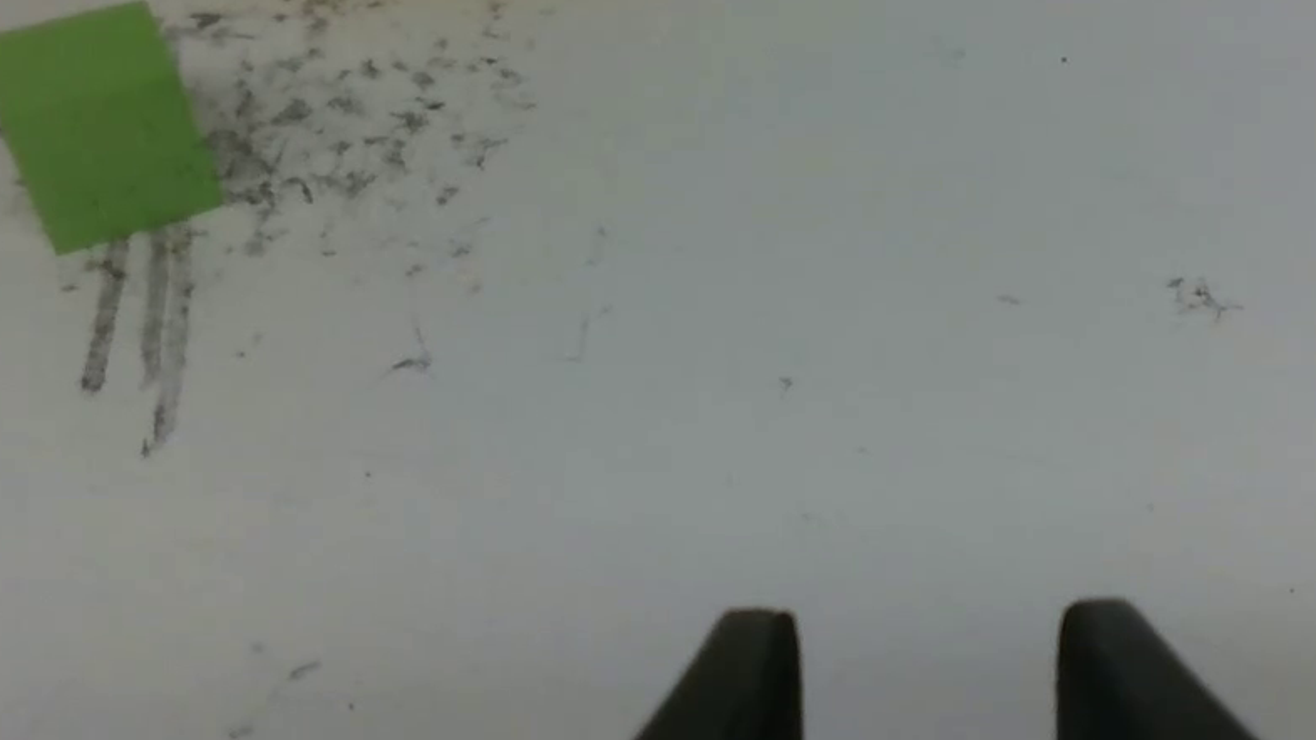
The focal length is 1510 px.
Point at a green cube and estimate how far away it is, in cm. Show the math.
Location: (91, 102)
Opposite edges: (59, 18), (139, 230)
Size in the image = sqrt((139 - 59)^2 + (230 - 18)^2) = 227 px
Real size: about 4.7 cm
Depth = focal length * real size / size in the image = 1510 * 4.7 / 227 = 31.3 cm
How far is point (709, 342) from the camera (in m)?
0.314
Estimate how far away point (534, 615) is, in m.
0.263
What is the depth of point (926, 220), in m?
0.347
